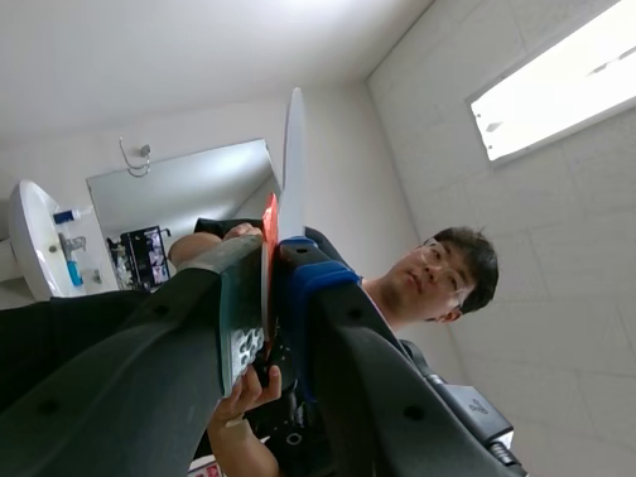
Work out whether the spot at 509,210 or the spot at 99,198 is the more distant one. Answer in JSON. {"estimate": "spot at 99,198"}
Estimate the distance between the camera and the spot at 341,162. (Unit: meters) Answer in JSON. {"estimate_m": 2.65}
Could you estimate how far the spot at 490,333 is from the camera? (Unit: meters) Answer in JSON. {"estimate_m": 2.45}
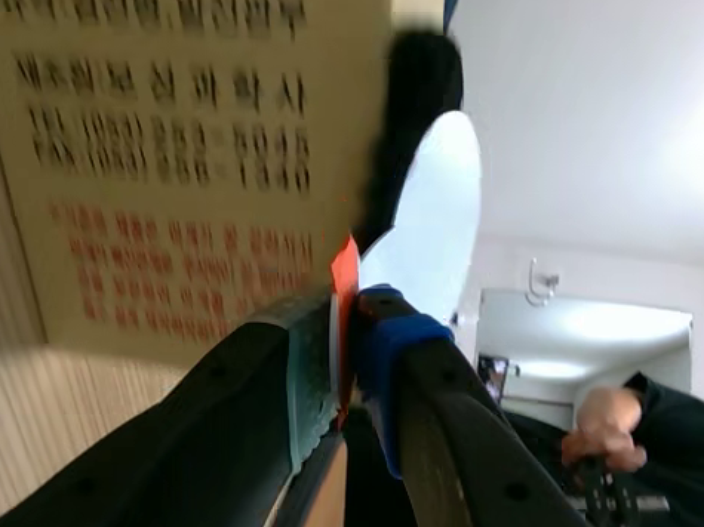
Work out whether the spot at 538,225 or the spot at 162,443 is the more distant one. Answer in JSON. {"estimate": "spot at 538,225"}
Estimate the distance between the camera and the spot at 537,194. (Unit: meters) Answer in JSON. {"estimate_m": 2.06}
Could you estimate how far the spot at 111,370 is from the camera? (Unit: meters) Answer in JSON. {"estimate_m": 0.23}
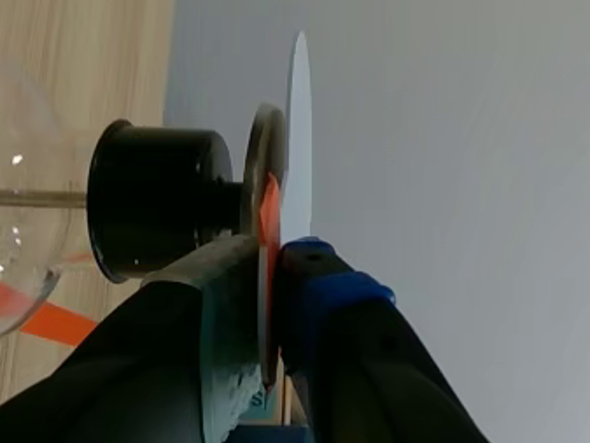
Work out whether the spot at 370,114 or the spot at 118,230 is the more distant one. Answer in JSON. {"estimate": "spot at 370,114"}
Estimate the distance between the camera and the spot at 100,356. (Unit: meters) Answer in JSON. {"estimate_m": 0.09}
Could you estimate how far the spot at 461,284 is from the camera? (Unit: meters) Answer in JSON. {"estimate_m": 0.99}
